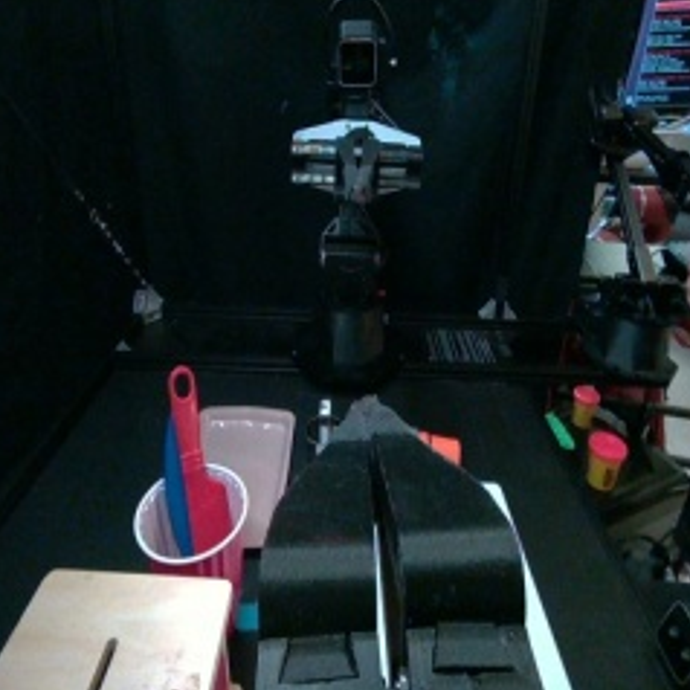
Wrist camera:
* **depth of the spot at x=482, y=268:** 89.9 centimetres
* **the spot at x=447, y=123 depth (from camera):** 82.0 centimetres
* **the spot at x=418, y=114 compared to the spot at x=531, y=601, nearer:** the spot at x=531, y=601
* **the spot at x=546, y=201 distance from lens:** 85.0 centimetres
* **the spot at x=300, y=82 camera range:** 81.1 centimetres
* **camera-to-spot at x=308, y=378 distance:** 69.6 centimetres
